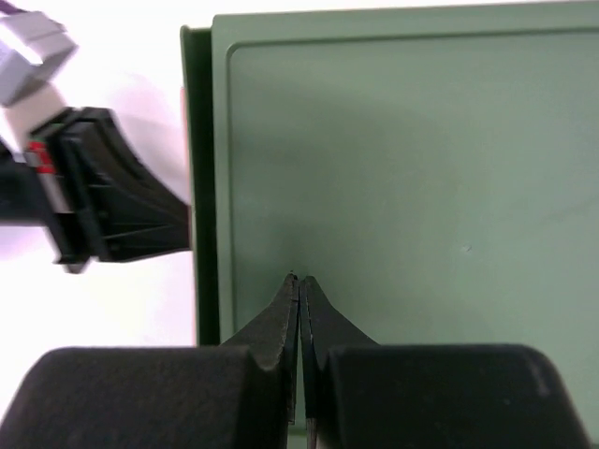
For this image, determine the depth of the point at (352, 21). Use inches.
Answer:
roughly 5.3 in
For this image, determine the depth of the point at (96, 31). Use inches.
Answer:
roughly 14.4 in
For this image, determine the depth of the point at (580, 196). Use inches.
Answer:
roughly 5.2 in
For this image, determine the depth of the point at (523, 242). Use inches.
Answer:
roughly 5.4 in
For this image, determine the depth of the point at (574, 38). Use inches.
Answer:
roughly 5.0 in
